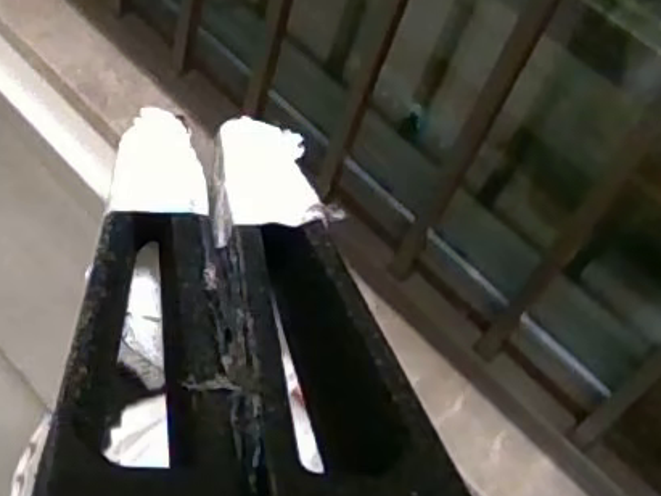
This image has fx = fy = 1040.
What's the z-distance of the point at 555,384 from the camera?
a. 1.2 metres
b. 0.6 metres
a
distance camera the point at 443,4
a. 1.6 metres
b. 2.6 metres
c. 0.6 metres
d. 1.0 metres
d
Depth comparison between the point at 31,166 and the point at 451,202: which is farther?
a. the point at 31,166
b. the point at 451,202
a
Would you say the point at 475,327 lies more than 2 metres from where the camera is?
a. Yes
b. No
b
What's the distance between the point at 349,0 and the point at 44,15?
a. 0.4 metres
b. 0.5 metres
b
